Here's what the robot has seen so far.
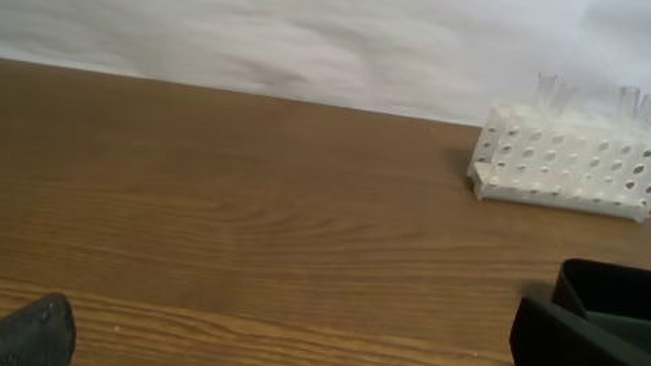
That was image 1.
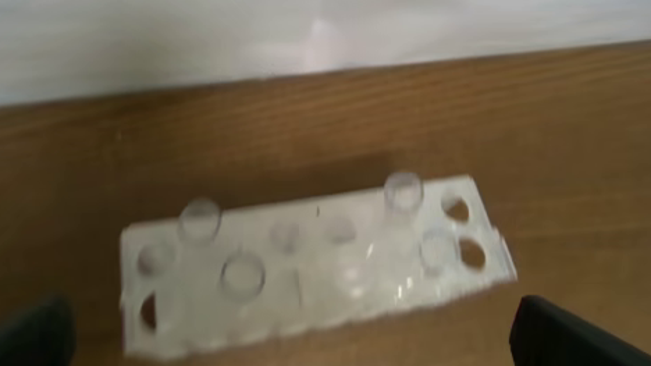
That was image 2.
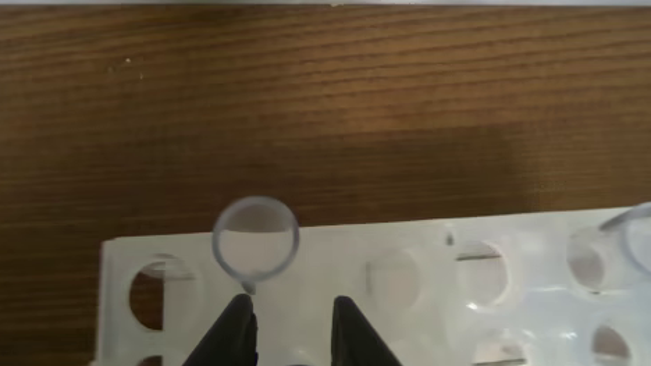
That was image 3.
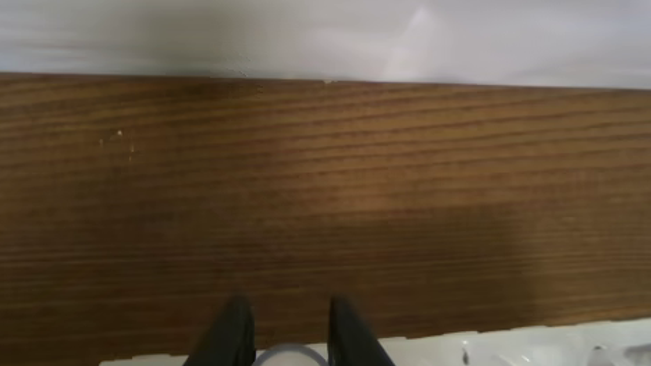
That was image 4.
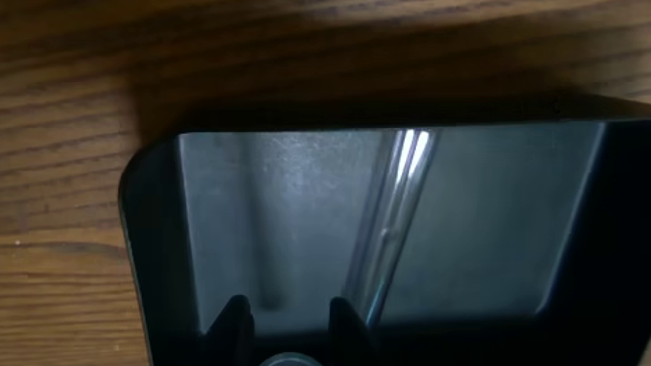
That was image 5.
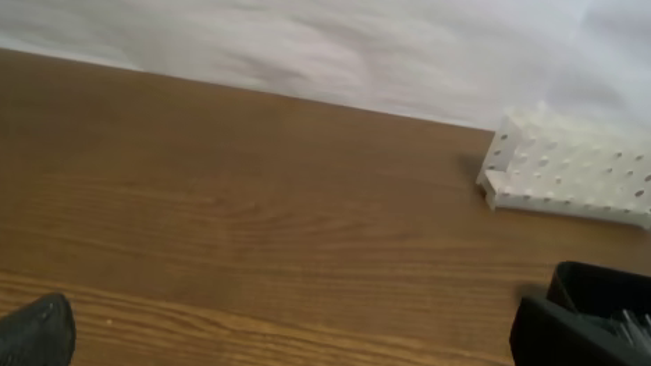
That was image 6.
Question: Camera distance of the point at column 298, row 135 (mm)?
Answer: Measured from the camera, the point at column 298, row 135 is 534 millimeters away.

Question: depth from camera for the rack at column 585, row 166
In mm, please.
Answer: The rack at column 585, row 166 sits 461 millimeters from the camera.

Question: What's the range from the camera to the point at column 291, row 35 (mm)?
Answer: The depth of the point at column 291, row 35 is 582 millimeters.

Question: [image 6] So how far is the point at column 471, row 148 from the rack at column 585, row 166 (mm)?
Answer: From the point at column 471, row 148 to the rack at column 585, row 166 it is 147 millimeters.

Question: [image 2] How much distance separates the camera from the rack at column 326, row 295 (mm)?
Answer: The depth at the rack at column 326, row 295 is 212 millimeters.

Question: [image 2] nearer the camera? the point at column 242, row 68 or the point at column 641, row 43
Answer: Looking at the point at column 242, row 68 and the point at column 641, row 43, what sits nearer the lens is the point at column 242, row 68.

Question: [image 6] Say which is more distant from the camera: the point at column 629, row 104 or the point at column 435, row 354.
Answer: Looking at the point at column 629, row 104 and the point at column 435, row 354, the one further back is the point at column 629, row 104.

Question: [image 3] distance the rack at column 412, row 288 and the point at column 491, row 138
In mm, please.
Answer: The actual distance between the rack at column 412, row 288 and the point at column 491, row 138 is close to 137 millimeters.

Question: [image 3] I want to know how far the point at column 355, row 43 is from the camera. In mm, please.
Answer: The point at column 355, row 43 sits 255 millimeters from the camera.

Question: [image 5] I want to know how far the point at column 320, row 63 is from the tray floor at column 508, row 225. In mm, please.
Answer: The point at column 320, row 63 and the tray floor at column 508, row 225 are 108 millimeters apart.

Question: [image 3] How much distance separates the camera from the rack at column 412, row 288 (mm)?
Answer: From the lens, the rack at column 412, row 288 is about 142 millimeters away.

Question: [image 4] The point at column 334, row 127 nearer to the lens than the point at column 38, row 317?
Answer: no

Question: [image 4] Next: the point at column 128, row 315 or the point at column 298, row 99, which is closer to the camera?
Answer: Of the point at column 128, row 315 and the point at column 298, row 99, nearest the camera position is the point at column 128, row 315.

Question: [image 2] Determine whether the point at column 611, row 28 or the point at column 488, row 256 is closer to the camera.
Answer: Comparing the point at column 611, row 28 and the point at column 488, row 256, the smaller distance from the camera belongs to the point at column 488, row 256.

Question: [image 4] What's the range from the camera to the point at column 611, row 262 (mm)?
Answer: By my estimate, the point at column 611, row 262 is 254 millimeters from the camera.

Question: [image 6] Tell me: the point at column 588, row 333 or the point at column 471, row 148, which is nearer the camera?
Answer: From the camera's viewpoint, the closer of the point at column 588, row 333 and the point at column 471, row 148 is the point at column 588, row 333.

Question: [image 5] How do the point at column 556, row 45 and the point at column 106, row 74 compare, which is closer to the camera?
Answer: Of the point at column 556, row 45 and the point at column 106, row 74, the camera is closer to the point at column 106, row 74.

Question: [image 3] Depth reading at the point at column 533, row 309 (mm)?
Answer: The range from the camera to the point at column 533, row 309 is 141 millimeters.

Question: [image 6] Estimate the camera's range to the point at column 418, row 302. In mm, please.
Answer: The estimated depth of the point at column 418, row 302 from the camera is 348 millimeters.

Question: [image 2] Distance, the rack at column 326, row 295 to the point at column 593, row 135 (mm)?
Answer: distance from the rack at column 326, row 295 to the point at column 593, row 135 is roughly 299 millimeters

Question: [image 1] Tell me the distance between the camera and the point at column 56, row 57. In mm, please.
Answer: The image puts the point at column 56, row 57 at a depth of 601 millimeters.

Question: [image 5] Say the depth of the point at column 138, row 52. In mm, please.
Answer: The depth of the point at column 138, row 52 is 138 millimeters.

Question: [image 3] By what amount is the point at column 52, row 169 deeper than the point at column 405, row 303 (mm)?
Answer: Behind the point at column 405, row 303, at a greater camera distance, sits the point at column 52, row 169, by 68 millimeters.

